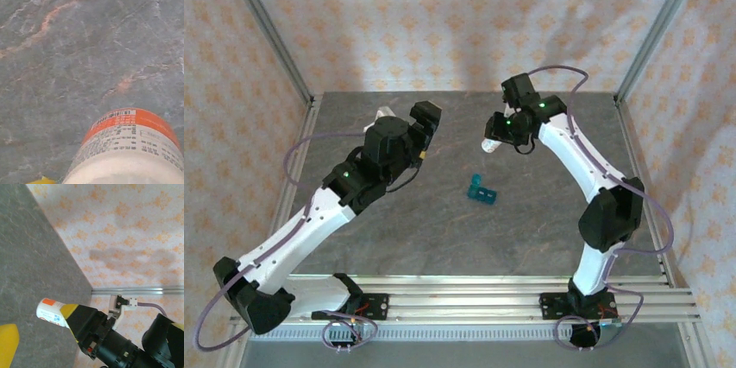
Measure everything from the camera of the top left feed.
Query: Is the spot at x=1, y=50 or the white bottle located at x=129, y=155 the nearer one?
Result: The white bottle located at x=129, y=155
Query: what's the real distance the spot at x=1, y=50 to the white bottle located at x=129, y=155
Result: ~0.322 meters
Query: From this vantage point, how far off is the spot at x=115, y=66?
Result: ~0.313 meters
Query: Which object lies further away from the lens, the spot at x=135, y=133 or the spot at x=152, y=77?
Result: The spot at x=152, y=77
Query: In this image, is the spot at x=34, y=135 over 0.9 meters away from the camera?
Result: No
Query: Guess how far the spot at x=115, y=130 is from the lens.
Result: ~0.108 meters
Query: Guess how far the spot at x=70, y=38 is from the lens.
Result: ~0.335 meters
